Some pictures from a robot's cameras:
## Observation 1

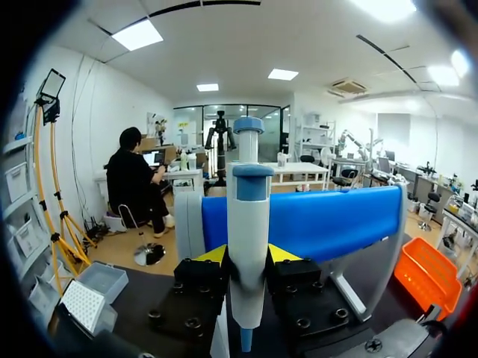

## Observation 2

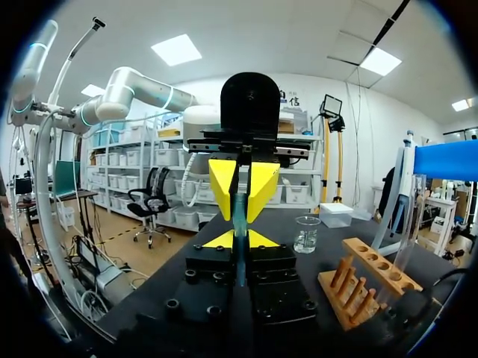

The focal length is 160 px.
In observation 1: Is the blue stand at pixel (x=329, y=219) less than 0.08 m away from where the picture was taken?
No
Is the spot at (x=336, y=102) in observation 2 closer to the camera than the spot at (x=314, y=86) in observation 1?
Yes
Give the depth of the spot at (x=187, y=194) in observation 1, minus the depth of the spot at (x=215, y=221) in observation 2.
-0.46 m
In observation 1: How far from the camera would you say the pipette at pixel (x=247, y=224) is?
0.08 m
